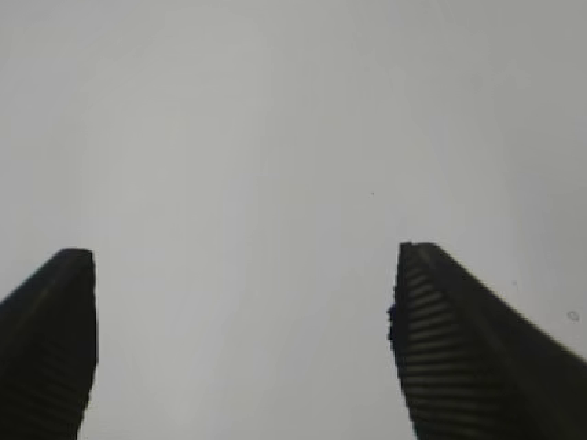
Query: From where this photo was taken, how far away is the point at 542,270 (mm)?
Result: Its depth is about 413 mm.
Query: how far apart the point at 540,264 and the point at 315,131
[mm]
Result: About 160 mm apart.
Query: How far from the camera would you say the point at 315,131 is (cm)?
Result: Looks like 44.7 cm.
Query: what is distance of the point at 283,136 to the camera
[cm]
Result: 44.2 cm from the camera.
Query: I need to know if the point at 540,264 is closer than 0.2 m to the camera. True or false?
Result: false
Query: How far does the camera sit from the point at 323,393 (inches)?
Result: It's about 14.2 in away.
